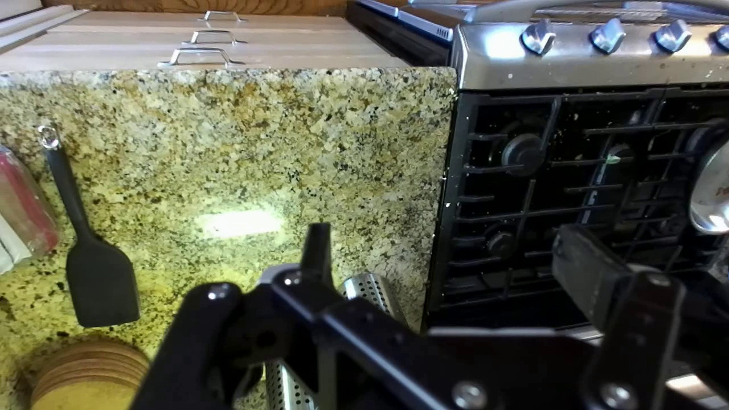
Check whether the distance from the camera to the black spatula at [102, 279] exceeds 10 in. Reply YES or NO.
YES
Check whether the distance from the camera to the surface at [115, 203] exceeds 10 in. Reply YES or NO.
YES
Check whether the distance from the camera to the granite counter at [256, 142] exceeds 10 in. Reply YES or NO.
YES
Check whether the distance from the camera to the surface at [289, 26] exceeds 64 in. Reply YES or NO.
NO
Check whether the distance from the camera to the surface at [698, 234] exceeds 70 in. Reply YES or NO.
NO
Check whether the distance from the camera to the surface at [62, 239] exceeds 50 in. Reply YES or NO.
NO
